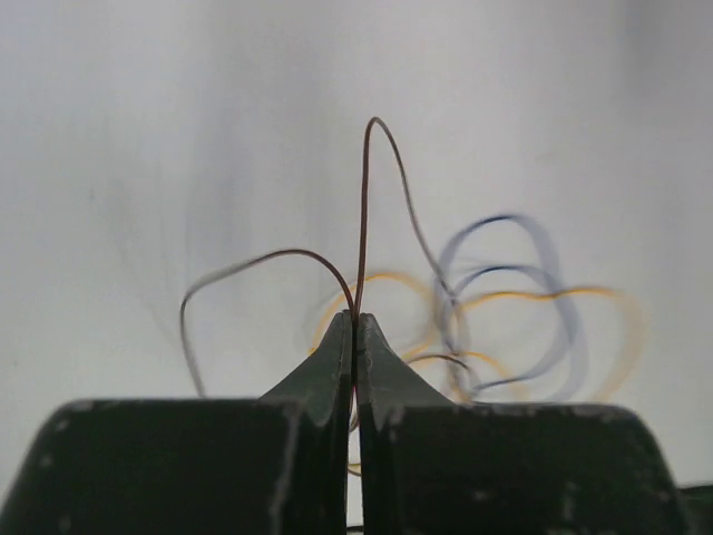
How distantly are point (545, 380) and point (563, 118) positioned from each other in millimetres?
187

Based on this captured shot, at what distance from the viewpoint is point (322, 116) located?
10.15 inches

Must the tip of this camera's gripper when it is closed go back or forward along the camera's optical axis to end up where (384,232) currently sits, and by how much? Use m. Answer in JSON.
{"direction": "forward", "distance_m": 0.128}

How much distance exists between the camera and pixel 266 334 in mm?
270

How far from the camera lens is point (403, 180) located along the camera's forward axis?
0.275 metres

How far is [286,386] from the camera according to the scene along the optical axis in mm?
87

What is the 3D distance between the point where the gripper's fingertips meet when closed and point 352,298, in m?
0.130

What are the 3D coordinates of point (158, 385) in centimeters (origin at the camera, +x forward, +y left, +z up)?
(25.9, 12.1, -6.8)

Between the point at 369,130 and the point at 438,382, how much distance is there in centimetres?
17.4

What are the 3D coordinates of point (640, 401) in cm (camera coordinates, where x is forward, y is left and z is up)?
(34.7, -22.5, -10.5)

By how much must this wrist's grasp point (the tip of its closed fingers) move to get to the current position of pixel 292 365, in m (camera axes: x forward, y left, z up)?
(0.127, 0.041, -0.042)

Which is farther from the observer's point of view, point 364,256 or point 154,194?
point 364,256

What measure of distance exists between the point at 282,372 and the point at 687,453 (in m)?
0.353

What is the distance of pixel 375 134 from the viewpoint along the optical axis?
267 millimetres

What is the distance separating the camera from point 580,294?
31.8 cm

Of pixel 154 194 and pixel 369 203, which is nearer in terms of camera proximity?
pixel 154 194

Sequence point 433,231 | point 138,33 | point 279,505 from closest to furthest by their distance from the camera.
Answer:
point 279,505 < point 138,33 < point 433,231

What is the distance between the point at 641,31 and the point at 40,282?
411 mm

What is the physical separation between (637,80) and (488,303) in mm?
188

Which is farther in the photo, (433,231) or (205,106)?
(433,231)

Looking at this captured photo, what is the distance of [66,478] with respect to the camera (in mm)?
31

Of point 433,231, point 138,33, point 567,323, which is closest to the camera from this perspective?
point 138,33

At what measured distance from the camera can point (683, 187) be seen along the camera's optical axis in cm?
32.4

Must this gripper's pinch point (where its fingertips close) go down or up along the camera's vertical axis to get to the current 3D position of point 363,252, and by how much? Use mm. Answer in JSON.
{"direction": "up", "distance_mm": 29}

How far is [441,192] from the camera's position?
11.09 inches

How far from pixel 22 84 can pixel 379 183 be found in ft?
0.643

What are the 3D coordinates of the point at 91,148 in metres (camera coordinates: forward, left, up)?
(0.233, 0.145, 0.066)
